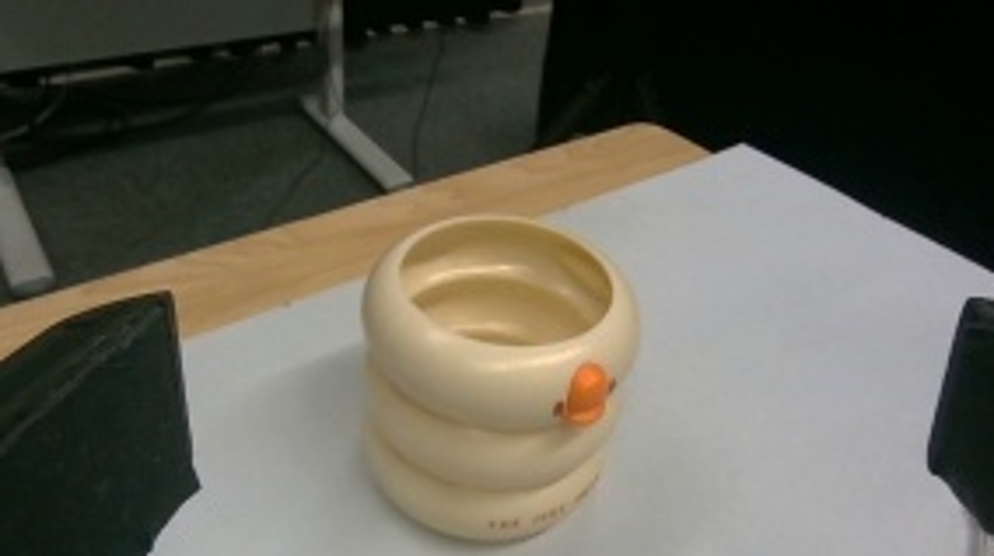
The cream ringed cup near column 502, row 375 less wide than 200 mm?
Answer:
Yes.
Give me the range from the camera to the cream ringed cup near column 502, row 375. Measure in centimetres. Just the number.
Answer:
25
